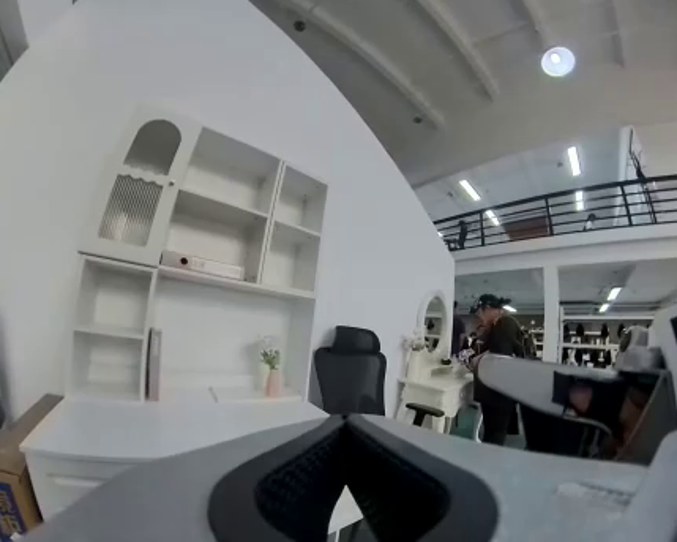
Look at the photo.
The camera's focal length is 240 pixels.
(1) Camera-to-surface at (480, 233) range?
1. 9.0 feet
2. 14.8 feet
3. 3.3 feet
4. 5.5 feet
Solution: 2
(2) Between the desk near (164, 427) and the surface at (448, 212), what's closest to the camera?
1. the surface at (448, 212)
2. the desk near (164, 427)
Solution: 2
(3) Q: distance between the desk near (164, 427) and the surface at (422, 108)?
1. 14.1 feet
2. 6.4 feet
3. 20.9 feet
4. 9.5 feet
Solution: 3
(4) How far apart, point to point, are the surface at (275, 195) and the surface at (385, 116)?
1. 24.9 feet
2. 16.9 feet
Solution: 2
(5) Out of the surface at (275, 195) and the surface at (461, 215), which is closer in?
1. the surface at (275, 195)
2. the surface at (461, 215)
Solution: 1
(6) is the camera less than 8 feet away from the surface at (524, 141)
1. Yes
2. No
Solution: 2
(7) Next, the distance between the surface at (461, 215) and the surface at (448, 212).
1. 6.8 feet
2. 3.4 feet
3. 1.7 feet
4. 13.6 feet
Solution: 3
